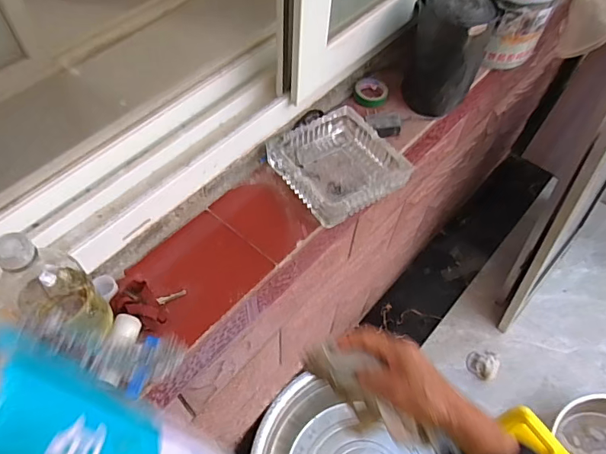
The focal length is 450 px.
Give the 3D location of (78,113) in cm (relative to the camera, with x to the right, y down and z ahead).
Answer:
(-96.1, -48.0, 192.2)

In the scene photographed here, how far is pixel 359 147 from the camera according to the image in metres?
0.657

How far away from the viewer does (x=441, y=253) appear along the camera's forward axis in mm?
1728

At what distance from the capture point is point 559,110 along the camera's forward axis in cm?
184.7

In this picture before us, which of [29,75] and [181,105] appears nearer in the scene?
[181,105]

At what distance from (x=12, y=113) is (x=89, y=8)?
822 mm

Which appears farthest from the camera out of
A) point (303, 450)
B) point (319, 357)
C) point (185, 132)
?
point (303, 450)

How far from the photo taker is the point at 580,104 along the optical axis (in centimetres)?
170.9

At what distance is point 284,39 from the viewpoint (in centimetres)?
55.8

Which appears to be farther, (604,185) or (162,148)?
(604,185)

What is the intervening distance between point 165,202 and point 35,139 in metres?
1.673

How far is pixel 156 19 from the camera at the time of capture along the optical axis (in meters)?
2.146

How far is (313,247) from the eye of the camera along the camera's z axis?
0.613 m

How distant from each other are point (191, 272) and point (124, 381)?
0.498ft

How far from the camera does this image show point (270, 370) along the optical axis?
90.0 cm

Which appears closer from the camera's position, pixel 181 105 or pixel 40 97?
pixel 181 105

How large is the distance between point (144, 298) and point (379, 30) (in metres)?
0.517

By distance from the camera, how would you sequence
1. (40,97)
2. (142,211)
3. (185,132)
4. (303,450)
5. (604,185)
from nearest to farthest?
(142,211), (185,132), (303,450), (604,185), (40,97)

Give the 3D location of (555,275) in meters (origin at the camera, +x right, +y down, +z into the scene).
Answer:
(0.966, 0.189, 1.728)

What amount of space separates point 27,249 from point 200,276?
0.704ft

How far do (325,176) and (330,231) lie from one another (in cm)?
7.7

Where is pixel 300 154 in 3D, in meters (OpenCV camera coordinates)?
(-0.004, -0.101, 0.636)

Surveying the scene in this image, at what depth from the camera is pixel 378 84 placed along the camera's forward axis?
74.3cm
